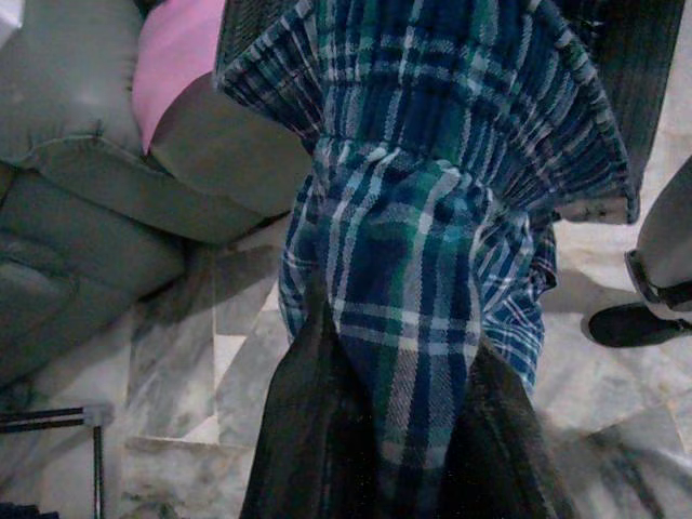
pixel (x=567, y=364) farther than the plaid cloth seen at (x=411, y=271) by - 62.6 centimetres
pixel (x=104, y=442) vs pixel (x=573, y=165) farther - pixel (x=104, y=442)
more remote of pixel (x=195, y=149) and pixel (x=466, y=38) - pixel (x=195, y=149)
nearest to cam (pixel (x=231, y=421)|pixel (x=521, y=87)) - pixel (x=521, y=87)
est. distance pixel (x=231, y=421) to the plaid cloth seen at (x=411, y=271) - 96.3 centimetres
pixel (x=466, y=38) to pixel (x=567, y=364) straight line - 72.7 centimetres
